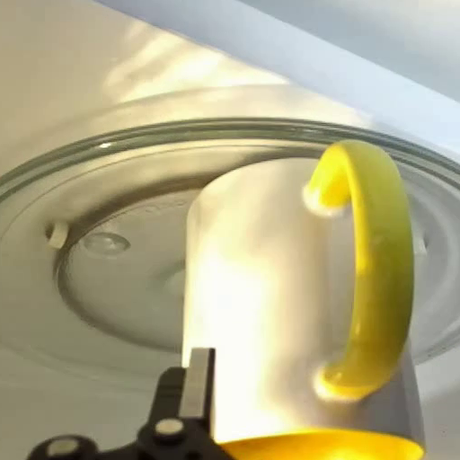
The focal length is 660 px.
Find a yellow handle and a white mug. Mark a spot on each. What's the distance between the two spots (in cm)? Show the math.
Yellow handle: pixel (356, 179), depth ≈ 17.7 cm
White mug: pixel (300, 249), depth ≈ 21.4 cm
Difference in the image plane ≈ 2.0 cm
Depth difference = 21.4 - 17.7 = 3.7 cm
Distance = √(difference in the image plane² + depth difference²) = √(2.0² + 3.7²) = 4.2 cm
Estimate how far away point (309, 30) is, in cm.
23.7
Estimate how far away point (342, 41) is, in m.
0.241
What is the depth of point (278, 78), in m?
0.202
